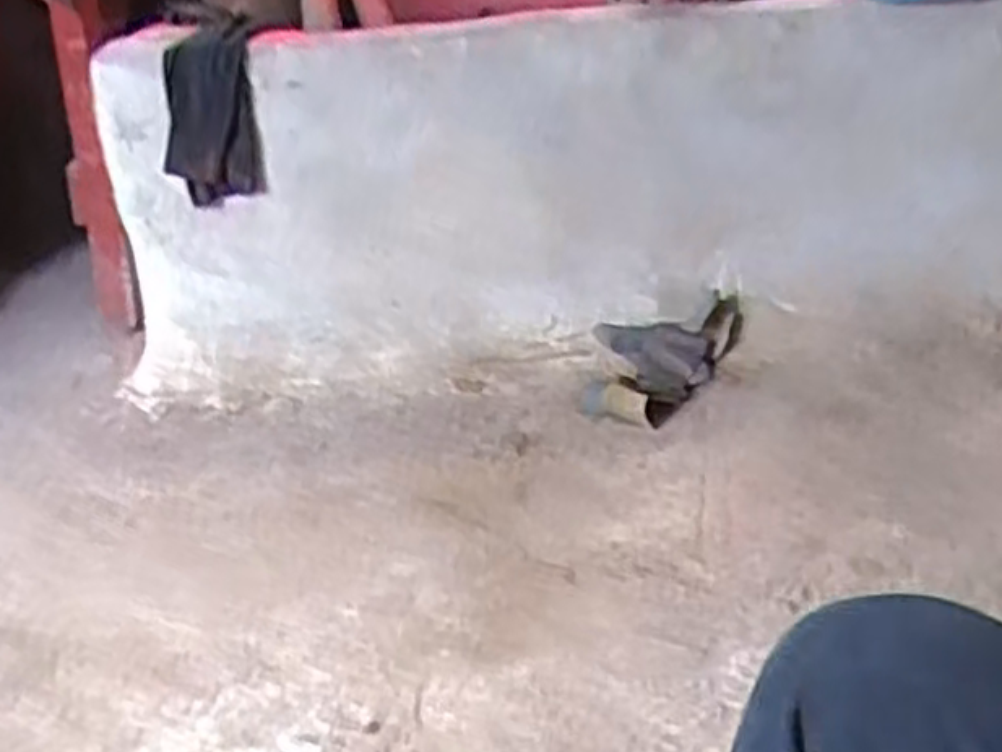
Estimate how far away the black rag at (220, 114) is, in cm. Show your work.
Endpoints: (204, 2), (207, 207)
True size ~ 25.4 cm
Size in the image = sqrt((207 - 204)**2 + (207 - 2)**2) = 205 px
Focal length ~ 1160 px
Depth = focal length * true size / size in the image = 1160 * 25.4 / 205 = 143.7 cm
